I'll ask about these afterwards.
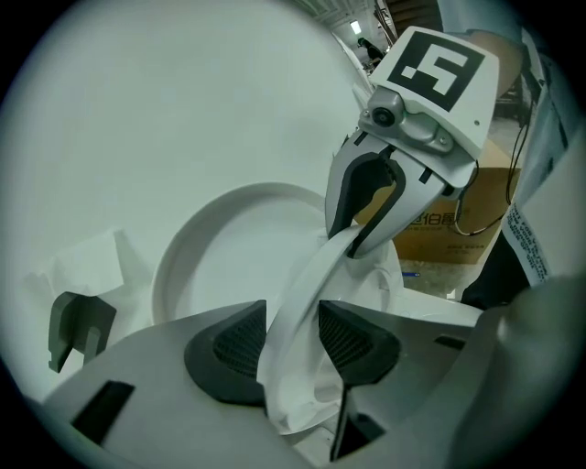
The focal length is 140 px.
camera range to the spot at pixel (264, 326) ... 8.6 cm
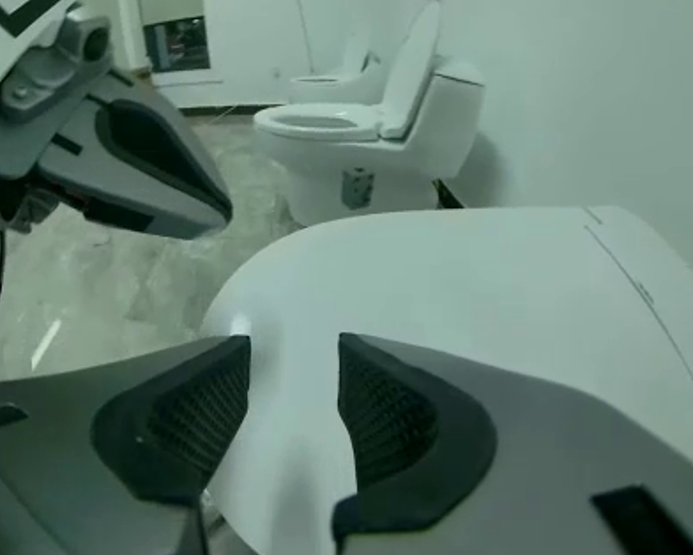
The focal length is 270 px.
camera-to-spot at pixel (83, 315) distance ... 59.3 cm
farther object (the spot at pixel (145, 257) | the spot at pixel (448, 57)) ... the spot at pixel (145, 257)
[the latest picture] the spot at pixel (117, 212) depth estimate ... 8.2 cm
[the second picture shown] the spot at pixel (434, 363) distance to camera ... 8.4 cm
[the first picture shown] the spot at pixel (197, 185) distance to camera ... 26.1 cm
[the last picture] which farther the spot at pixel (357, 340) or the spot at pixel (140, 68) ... the spot at pixel (140, 68)
